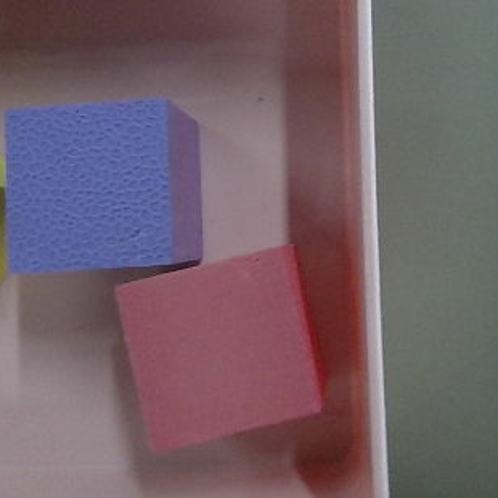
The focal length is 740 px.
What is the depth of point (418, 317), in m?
0.325
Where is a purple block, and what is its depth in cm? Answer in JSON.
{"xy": [103, 177], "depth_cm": 27.1}
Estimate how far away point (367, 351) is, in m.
0.230
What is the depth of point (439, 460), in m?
0.321
